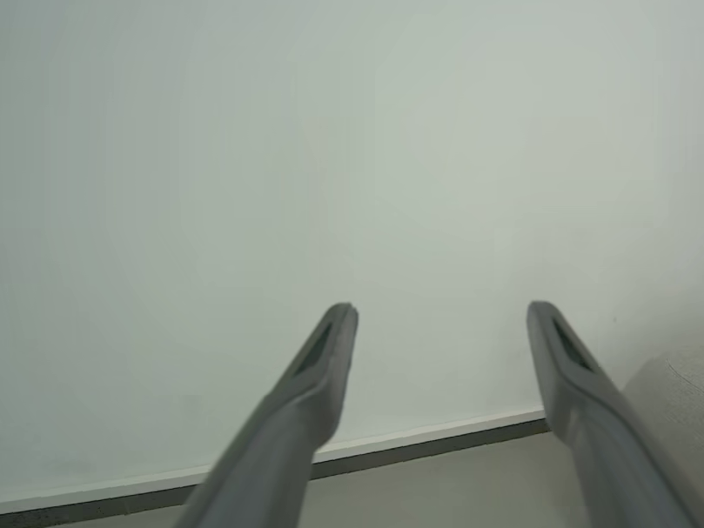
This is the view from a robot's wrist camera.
Q1. What is the true 3D distance from point (556, 291) to point (632, 123), in millimetres? Digits only.
A1. 305

Q2. Can you estimate how far point (298, 12) is from point (149, 353), in millimetres? Digits only.
A2. 484

Q3. Estimate how far from the lens point (556, 291) is. In millimetres, please. Digits only.
A3. 707

Q4. What's the z-distance of point (80, 97) from the camera, in millimetres? Digits only.
A4. 520

